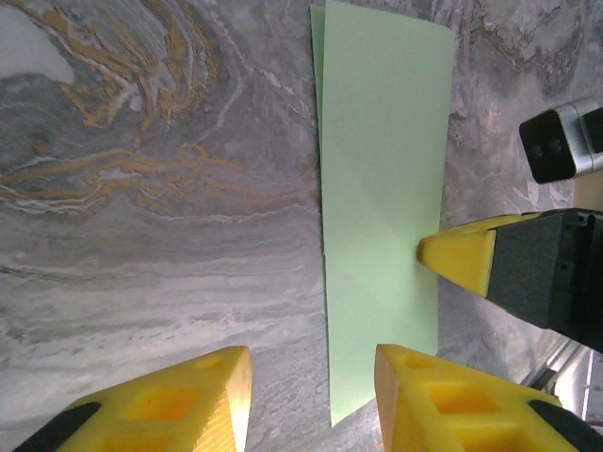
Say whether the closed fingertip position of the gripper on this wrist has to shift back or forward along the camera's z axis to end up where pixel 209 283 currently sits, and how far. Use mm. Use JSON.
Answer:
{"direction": "forward", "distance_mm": 40}

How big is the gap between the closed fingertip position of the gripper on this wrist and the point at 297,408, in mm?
93

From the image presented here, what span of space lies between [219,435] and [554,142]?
0.761ft

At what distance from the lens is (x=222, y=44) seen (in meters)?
0.124

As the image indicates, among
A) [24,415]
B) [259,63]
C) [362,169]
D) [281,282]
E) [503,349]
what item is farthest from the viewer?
[503,349]

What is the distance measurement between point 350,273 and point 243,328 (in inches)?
2.41

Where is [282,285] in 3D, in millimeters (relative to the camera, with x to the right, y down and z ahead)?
(-10, 25, 156)

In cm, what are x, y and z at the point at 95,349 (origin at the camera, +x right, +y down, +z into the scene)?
(-6.4, 3.8, 11.1)

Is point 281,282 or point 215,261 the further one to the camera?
point 281,282

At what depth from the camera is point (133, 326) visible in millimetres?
118

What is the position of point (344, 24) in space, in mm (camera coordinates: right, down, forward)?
(16, -87, 157)

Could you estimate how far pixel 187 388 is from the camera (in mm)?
71

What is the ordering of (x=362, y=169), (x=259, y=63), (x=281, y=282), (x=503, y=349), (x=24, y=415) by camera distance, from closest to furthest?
1. (x=24, y=415)
2. (x=259, y=63)
3. (x=281, y=282)
4. (x=362, y=169)
5. (x=503, y=349)

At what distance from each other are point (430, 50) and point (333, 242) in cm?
12.0

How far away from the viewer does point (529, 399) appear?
63 mm

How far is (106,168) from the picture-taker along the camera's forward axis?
107 millimetres

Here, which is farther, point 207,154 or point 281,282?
point 281,282

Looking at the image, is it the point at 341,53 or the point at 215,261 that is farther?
the point at 341,53

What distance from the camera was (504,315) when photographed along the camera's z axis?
0.324 m

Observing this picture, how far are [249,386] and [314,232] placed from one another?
82 mm

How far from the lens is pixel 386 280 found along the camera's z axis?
20.3 cm

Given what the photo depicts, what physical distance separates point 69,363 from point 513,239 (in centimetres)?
19.4

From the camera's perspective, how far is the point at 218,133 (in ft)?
0.418

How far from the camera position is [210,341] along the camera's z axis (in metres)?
0.137

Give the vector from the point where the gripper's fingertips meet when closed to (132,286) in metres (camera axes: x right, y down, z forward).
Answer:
(-0.056, -0.016, 0.023)

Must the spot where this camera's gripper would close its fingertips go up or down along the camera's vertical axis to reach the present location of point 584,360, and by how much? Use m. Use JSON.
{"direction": "down", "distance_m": 0.167}

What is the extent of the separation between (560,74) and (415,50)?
22.6cm
